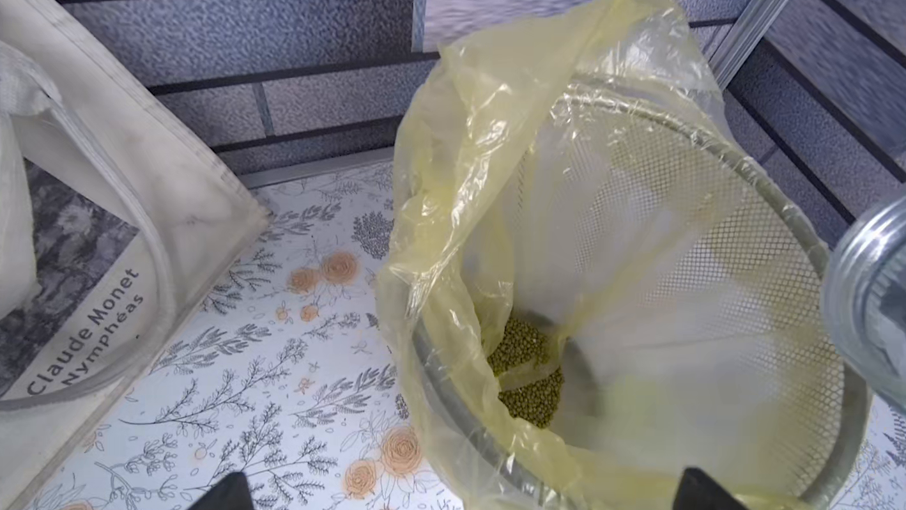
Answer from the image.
1. Were both items moved onto the same ray from the camera without changing their distances, which would be the occluded one, the mung beans at pixel (530, 402) or the limp cream tote at pixel (4, 162)?
A. the limp cream tote
B. the mung beans
B
2. To separate the mung beans at pixel (530, 402) from the limp cream tote at pixel (4, 162) by inserting the gripper between them, on which side of the mung beans at pixel (530, 402) does it enter in the image, left or right?
A. right
B. left
B
3. If the limp cream tote at pixel (4, 162) and the mung beans at pixel (530, 402) were slid sideways until both sat on one line of sight from the camera, which would block the view of the other, the limp cream tote at pixel (4, 162) or the mung beans at pixel (530, 402)?
A. the limp cream tote
B. the mung beans
A
4. Leave the rightmost of the two items and take the other. Which one gets taken, the mung beans at pixel (530, 402) or the limp cream tote at pixel (4, 162)?
A. the limp cream tote
B. the mung beans
A
